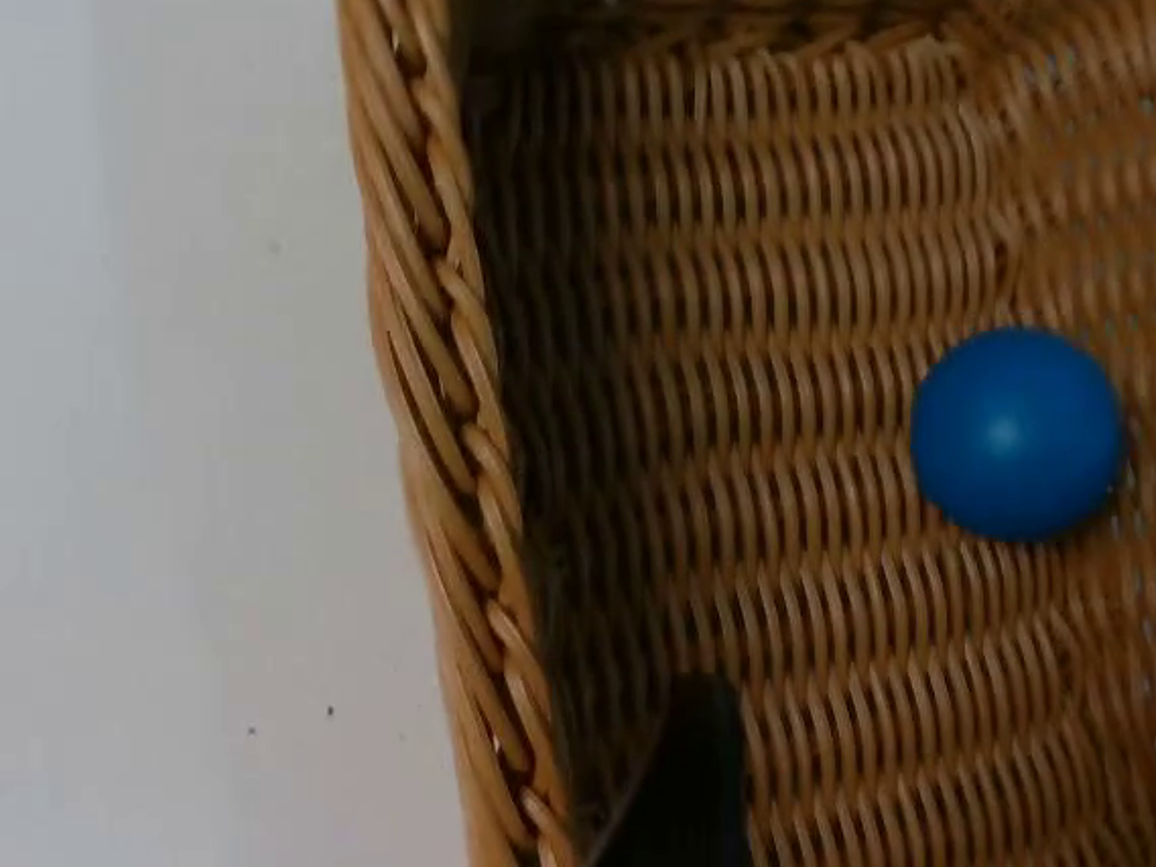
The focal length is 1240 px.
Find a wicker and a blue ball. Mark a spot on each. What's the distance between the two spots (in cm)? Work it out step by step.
Wicker: at (712, 157), depth ≈ 26.9 cm
Blue ball: at (1018, 421), depth ≈ 25.2 cm
Offset in the image plane ≈ 8.3 cm
Depth offset = 26.9 − 25.2 = 1.7 cm
Straight-line distance = √(offset in the image plane² + depth offset²) = √(8.3² + 1.7²) = 8.5 cm
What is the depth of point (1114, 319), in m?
0.287
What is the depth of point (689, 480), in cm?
25.8
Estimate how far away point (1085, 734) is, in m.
0.295
